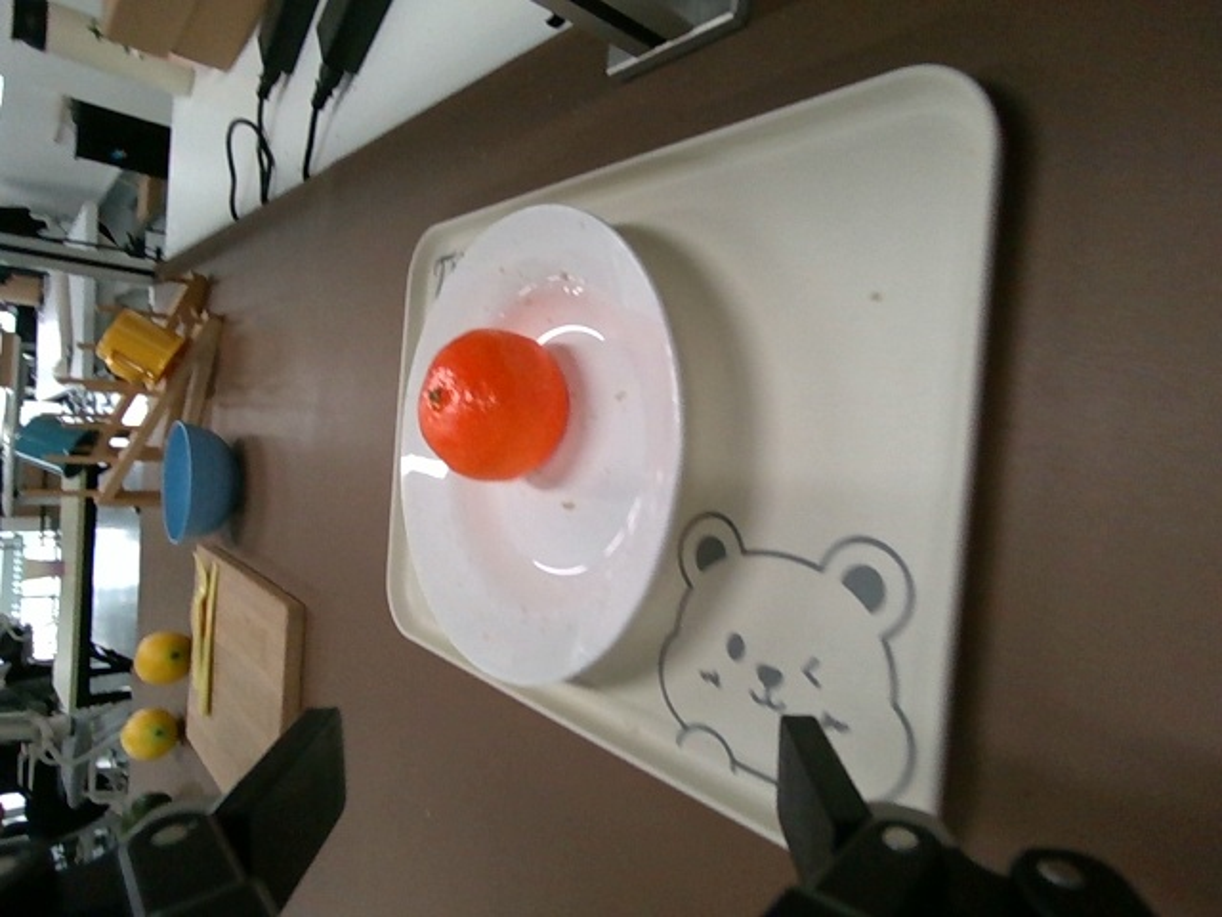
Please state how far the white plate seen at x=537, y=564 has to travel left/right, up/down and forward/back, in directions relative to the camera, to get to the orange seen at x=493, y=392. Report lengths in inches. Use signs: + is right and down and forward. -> [-0.6, -3.3, -1.8]
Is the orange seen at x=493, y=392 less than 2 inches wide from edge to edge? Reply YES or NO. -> NO
